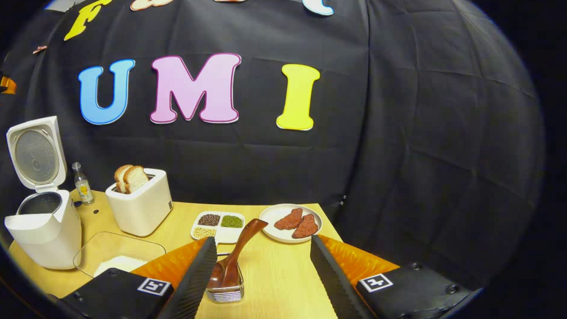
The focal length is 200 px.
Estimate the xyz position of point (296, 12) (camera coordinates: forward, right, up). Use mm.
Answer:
(640, 91, 782)

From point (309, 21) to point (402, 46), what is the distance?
1.539 feet

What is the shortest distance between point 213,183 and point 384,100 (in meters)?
0.893

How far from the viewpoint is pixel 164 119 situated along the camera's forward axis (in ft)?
2.032

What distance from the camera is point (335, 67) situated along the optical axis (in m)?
0.774

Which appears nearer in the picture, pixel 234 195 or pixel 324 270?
pixel 324 270

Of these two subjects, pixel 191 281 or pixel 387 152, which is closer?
pixel 191 281

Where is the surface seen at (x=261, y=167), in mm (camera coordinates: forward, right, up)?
(804, -94, -39)

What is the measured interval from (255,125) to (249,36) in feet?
1.434

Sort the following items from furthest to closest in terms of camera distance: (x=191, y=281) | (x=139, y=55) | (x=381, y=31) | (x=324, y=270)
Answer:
(x=381, y=31) → (x=139, y=55) → (x=324, y=270) → (x=191, y=281)

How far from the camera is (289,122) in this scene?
2.571ft

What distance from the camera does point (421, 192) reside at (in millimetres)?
617

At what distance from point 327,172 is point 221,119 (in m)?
0.567

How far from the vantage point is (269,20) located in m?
0.620

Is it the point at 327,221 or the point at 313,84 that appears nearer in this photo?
the point at 327,221

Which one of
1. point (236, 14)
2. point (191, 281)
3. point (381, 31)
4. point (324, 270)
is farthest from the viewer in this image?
point (381, 31)

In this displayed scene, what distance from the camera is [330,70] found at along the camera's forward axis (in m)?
0.770

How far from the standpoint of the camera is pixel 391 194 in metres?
0.755

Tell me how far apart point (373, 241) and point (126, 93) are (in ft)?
4.447

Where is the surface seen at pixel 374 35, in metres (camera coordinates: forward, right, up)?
(0.737, 0.526, 0.748)

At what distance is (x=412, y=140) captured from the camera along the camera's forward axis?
67.1 centimetres

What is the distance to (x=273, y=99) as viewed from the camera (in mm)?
738

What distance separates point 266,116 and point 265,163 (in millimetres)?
222
